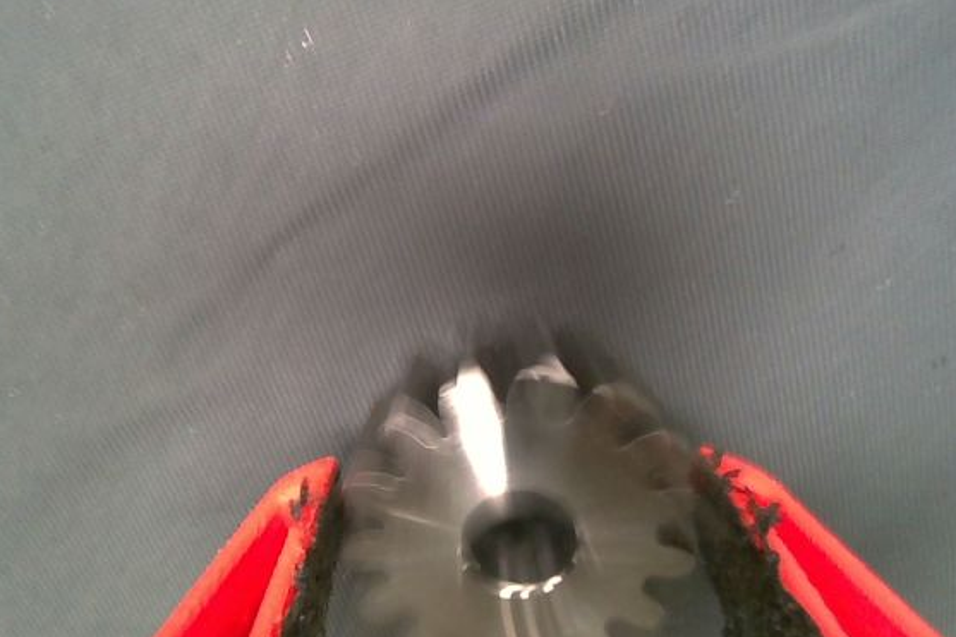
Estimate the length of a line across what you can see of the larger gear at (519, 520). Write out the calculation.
True size ≈ 4.4 cm
Endpoints: (354, 529), (687, 512)
Size in the image = sqrt((687 - 354)^2 + (529 - 512)^2) = 333 px
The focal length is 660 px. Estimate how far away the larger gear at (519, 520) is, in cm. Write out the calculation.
Distance from the camera = focal length * true size / size in the image = 660 * 4.4 / 333 = 8.7 cm
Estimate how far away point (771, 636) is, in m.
0.07
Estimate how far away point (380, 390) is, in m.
0.12
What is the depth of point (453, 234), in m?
0.11
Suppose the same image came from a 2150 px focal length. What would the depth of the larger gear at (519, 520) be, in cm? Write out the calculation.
Distance from the camera = focal length * true size / size in the image = 2150 * 4.4 / 333 = 28.4 cm
